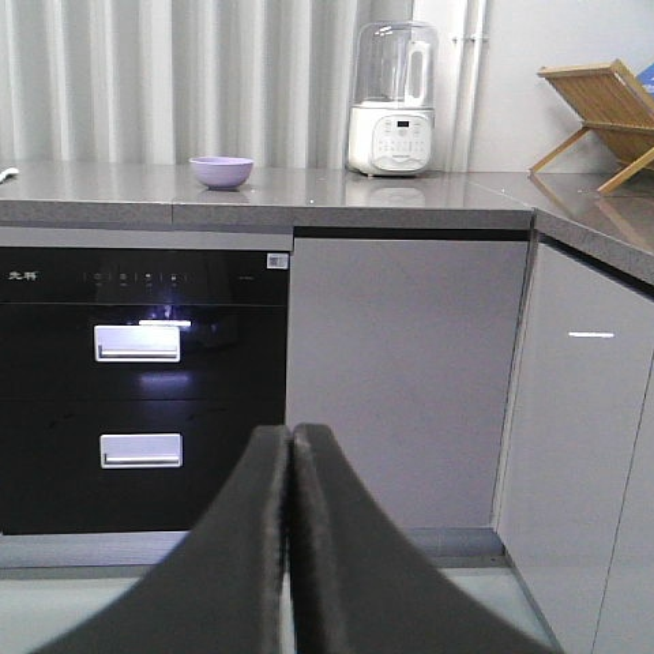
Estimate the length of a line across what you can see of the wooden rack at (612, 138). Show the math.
Actual size ≈ 25.6 cm
Edges: (604, 63), (618, 186)
Size in pixels = √((618 - 604)² + (186 - 63)²) = 124 px
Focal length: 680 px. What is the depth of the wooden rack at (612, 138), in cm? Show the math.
Depth = focal length × actual size / size in pixels = 680 × 25.6 / 124 = 140.4 cm
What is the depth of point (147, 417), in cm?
140.5
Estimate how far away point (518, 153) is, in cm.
191.6
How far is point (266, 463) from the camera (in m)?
0.10
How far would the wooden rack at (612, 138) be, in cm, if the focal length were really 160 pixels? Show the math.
Depth = focal length × actual size / size in pixels = 160 × 25.6 / 124 = 33.0 cm
